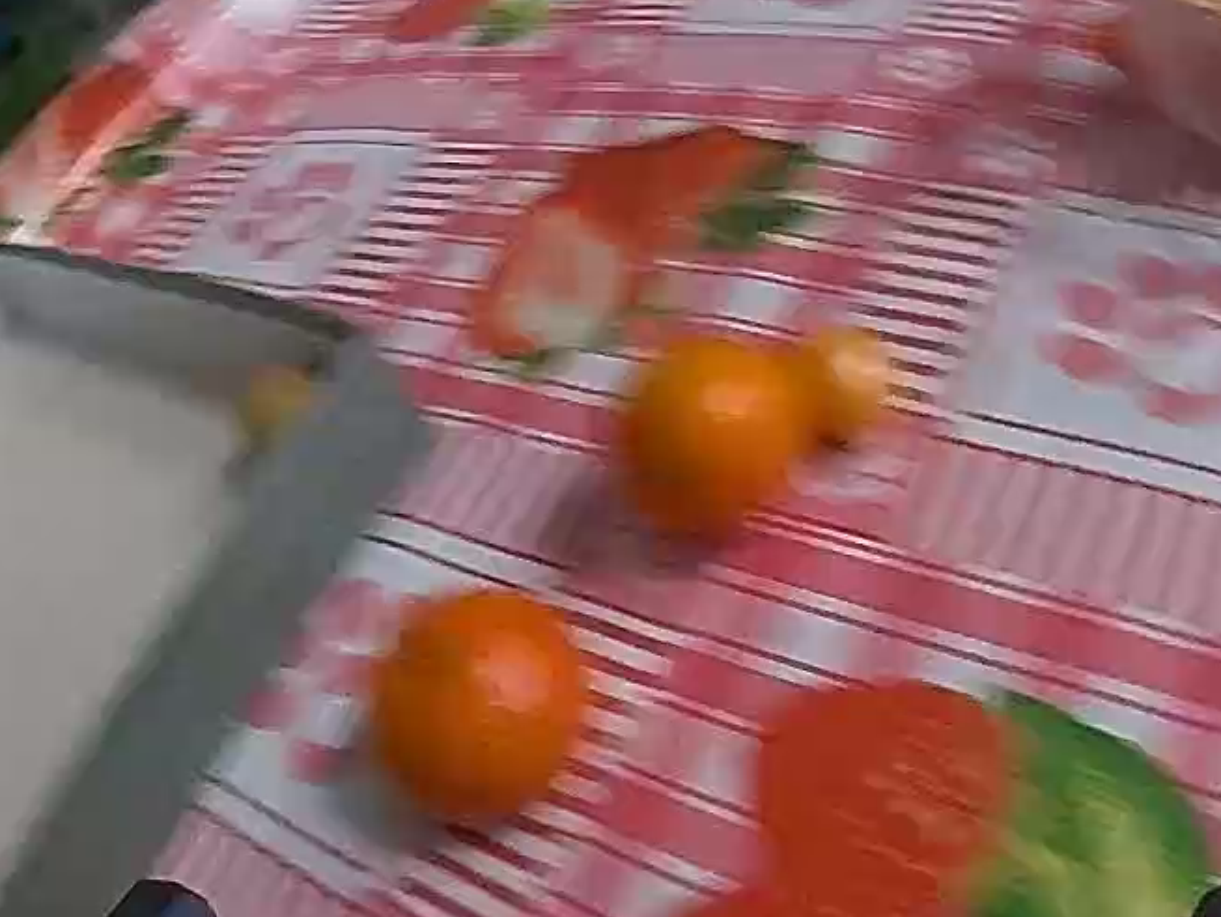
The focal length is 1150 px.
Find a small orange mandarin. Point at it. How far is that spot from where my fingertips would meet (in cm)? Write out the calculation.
Where the fingertips would meet: pixel (707, 882), depth ≈ 12.9 cm
Small orange mandarin: pixel (484, 691), depth ≈ 17.1 cm
Ahead = object depth − fingertip depth = 17.1 − 12.9 = 4.2 cm
Right of the fingertips ≈ -3.3 cm
Down from the fingertips ≈ -1.8 cm
Distance = √(ahead² + right² + down²) = √(4.2² + (-3.3)² + (-1.8)²) = 5.6 cm
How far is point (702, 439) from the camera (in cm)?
18.8
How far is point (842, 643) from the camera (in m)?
0.191
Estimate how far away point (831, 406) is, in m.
0.203
